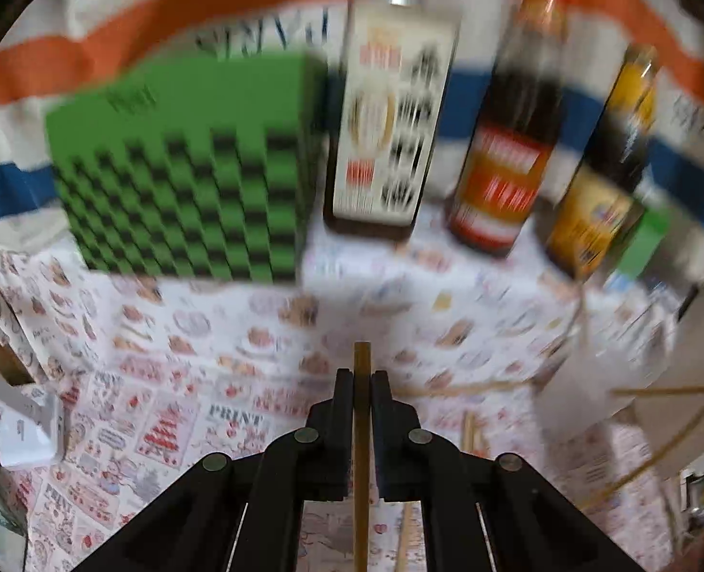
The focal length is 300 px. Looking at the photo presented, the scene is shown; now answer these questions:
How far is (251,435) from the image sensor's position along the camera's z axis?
0.762ft

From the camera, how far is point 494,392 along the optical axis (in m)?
0.298

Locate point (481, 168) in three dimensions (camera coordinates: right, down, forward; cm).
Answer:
(9.4, -8.7, 18.9)

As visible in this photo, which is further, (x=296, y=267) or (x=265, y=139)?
(x=296, y=267)

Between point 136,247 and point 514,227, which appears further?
point 514,227

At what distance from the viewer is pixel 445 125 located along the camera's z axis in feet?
0.632

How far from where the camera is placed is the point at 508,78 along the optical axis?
14.5 centimetres

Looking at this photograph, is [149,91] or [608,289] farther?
[608,289]

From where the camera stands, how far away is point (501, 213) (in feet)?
0.659

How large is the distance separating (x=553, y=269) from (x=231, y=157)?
10.92 inches

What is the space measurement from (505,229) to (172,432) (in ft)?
1.134

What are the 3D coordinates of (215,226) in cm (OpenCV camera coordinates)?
(-7.6, -3.4, 15.1)

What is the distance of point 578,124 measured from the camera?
0.544ft

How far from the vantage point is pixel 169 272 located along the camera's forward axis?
0.565ft

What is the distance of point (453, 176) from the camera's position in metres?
0.220

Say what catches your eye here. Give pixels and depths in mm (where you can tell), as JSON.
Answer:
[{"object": "single thin bamboo chopstick", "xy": [361, 462]}, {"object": "patterned red-and-white printed tablecloth", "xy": [176, 414], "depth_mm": 231}]

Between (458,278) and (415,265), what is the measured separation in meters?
0.035

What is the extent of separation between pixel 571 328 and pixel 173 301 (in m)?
0.382
